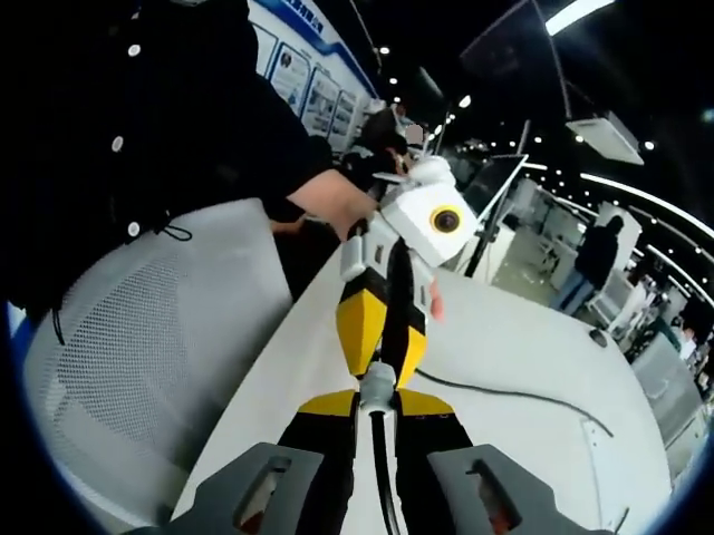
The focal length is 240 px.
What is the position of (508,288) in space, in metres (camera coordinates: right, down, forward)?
(1.825, 0.135, 2.651)

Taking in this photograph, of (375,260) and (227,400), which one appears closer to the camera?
(375,260)

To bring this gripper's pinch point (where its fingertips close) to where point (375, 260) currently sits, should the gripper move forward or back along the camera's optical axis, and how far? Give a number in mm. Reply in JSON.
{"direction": "forward", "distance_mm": 42}

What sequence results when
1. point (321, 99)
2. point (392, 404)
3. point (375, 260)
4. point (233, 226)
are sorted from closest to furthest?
point (392, 404), point (375, 260), point (233, 226), point (321, 99)

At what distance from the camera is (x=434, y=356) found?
0.345m

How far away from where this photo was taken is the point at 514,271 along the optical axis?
10.324 ft

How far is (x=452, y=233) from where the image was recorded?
0.192 m

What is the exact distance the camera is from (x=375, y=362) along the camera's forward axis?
0.409 feet

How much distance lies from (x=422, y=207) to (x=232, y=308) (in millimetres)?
259

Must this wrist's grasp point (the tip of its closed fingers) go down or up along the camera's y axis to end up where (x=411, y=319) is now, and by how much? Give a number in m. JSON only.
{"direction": "up", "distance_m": 0.033}

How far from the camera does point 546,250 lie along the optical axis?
3.720 m

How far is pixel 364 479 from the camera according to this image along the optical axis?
169mm

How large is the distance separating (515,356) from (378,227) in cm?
39.5

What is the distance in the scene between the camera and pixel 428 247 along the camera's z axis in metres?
0.203

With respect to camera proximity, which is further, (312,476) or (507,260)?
(507,260)

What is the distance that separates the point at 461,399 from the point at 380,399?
0.247 meters

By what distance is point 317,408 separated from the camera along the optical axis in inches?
3.51

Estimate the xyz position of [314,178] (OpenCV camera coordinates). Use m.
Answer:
(-0.074, -0.141, 0.313)

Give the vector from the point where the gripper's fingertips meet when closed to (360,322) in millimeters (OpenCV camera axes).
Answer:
(-7, -36, 8)

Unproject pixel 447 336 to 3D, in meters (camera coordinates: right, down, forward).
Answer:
(0.146, 0.104, 0.395)

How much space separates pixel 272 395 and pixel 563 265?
441.9 cm

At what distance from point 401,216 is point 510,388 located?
337 millimetres

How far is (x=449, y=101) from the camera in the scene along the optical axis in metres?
1.241

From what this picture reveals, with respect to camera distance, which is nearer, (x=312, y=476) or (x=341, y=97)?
(x=312, y=476)

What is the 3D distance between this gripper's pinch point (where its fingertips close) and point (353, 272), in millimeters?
74

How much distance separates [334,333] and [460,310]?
284 millimetres

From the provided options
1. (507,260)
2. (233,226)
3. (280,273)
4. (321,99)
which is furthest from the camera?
(507,260)
